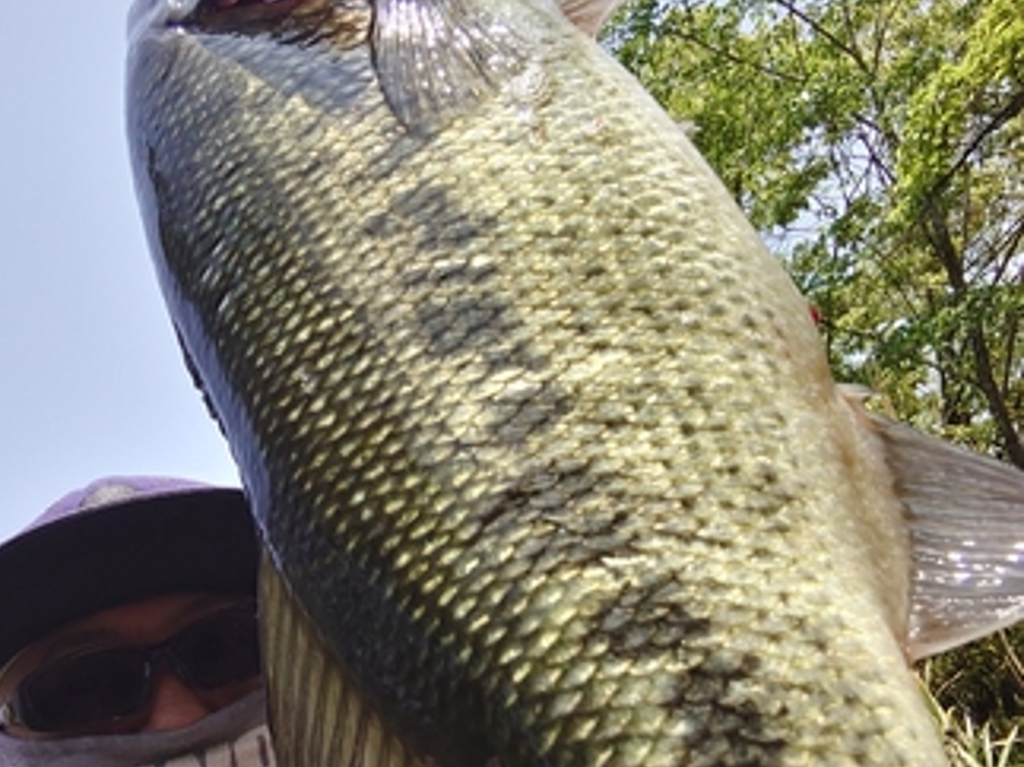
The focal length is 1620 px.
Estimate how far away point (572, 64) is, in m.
0.70
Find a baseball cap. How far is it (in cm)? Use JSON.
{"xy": [96, 565], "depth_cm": 86.8}
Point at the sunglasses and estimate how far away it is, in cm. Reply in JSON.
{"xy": [134, 676], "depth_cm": 85.4}
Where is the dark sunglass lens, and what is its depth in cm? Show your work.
Location: (87, 692)
Opposite edges: (20, 708), (147, 670)
Apparent size = √((147 − 20)² + (708 − 670)²) = 133 px
Physical size ≈ 7.0 cm
Depth = focal length × physical size / apparent size = 1620 × 7.0 / 133 = 85.3 cm
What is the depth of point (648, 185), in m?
0.67
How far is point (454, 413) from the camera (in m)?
0.61
